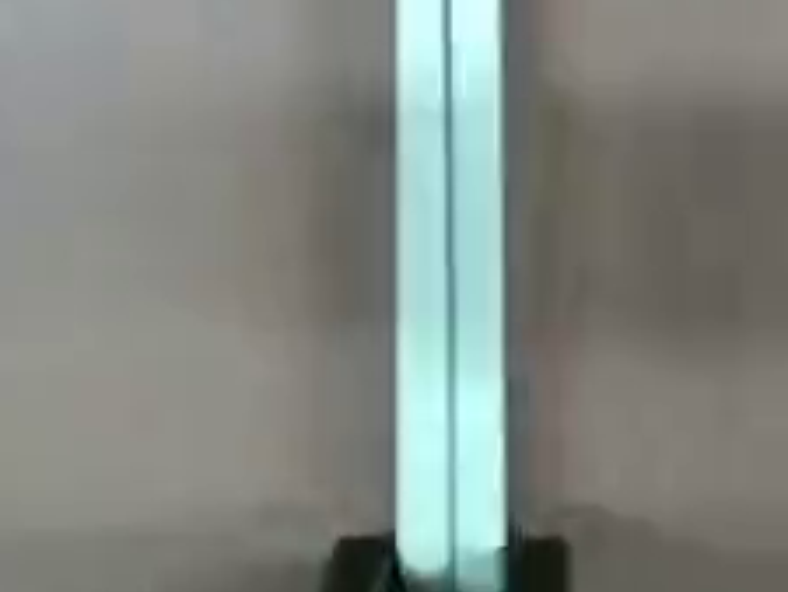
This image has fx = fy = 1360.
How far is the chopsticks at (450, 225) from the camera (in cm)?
15.1
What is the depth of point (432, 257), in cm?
15.4
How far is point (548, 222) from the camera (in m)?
0.171
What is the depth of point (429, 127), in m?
0.155
